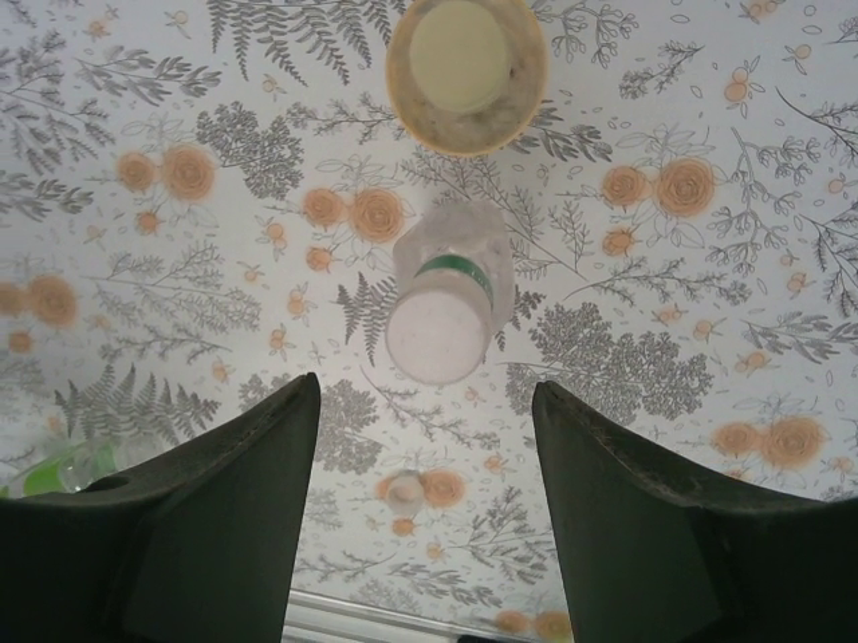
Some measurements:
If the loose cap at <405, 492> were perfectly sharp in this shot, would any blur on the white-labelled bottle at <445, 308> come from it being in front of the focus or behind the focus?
In front of the focus
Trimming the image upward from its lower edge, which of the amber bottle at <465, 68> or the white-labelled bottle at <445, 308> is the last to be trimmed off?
The amber bottle
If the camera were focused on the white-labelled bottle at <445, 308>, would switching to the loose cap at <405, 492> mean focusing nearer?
No
